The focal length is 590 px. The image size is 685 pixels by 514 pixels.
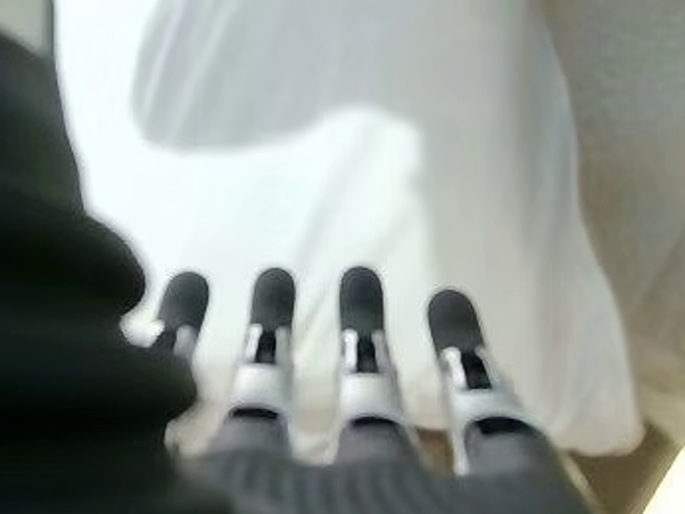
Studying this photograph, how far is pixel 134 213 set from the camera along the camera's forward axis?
0.349 m

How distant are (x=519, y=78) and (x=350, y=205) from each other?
3.76 inches

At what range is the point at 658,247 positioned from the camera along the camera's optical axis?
0.347 meters

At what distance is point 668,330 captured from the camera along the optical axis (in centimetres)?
36.1

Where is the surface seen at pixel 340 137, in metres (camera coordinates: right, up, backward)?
(-0.001, 0.060, -0.297)

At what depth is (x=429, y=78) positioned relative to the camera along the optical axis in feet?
0.928

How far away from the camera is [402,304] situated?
0.968 feet

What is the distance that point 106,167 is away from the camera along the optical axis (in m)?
0.361

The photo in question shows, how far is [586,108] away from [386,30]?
0.124 metres

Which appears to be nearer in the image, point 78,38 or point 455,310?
point 455,310

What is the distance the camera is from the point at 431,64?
28.2 cm

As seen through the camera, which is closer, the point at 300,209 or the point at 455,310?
the point at 455,310

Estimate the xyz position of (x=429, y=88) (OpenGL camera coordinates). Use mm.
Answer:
(41, 80, -283)

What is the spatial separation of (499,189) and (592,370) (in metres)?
0.105

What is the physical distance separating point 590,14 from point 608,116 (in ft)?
0.182

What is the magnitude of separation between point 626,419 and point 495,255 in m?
0.120

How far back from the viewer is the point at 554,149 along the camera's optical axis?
27.8 centimetres

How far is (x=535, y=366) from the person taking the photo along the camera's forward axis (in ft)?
0.987

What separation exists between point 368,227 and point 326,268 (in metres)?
0.030

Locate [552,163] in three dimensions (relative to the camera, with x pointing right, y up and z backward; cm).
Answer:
(9.4, 4.2, -27.8)
